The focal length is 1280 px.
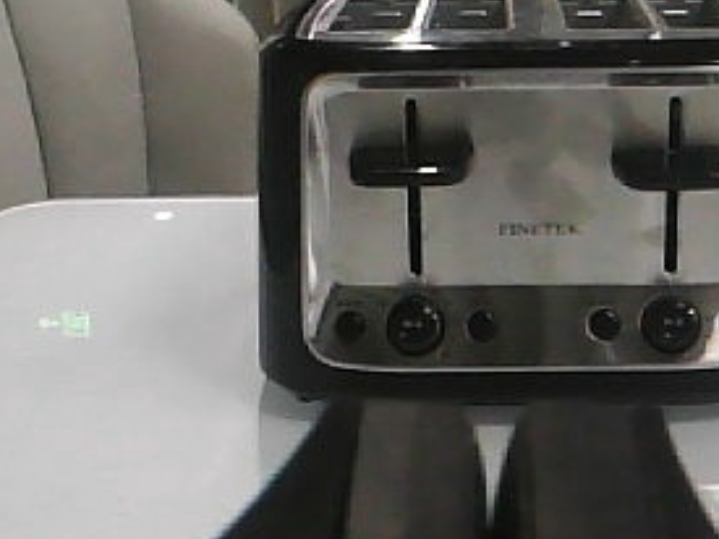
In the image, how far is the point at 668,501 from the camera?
0.099 meters

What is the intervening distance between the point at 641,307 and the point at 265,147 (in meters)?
0.184

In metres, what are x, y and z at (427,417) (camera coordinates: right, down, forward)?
(0.006, 0.013, 0.112)

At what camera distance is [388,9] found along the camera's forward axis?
2.156 ft

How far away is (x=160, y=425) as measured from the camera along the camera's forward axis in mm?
616

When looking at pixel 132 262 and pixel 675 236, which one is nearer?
pixel 675 236

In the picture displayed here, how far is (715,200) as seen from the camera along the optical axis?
55.3cm

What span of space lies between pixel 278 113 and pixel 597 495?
0.479 meters

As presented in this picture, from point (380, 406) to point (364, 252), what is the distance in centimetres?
46.9

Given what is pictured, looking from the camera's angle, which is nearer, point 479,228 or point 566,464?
point 566,464

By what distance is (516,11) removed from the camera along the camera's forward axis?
24.91 inches

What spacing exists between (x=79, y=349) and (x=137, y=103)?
103.2cm

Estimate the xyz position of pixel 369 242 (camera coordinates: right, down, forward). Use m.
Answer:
(0.005, -0.012, 0.579)

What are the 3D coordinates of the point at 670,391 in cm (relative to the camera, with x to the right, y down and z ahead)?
(14.2, 5.6, 57.8)

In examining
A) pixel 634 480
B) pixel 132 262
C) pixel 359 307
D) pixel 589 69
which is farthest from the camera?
pixel 132 262

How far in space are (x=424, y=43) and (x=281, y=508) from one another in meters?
0.479

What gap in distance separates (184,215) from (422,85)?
40.1cm

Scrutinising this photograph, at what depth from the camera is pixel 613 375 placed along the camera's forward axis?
576mm

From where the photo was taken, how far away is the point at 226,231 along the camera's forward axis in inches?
34.85

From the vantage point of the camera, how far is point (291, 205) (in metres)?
0.577

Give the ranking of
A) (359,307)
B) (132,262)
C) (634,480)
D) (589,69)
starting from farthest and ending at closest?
(132,262)
(359,307)
(589,69)
(634,480)

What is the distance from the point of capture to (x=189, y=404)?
63.5cm

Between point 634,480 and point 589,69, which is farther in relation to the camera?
point 589,69
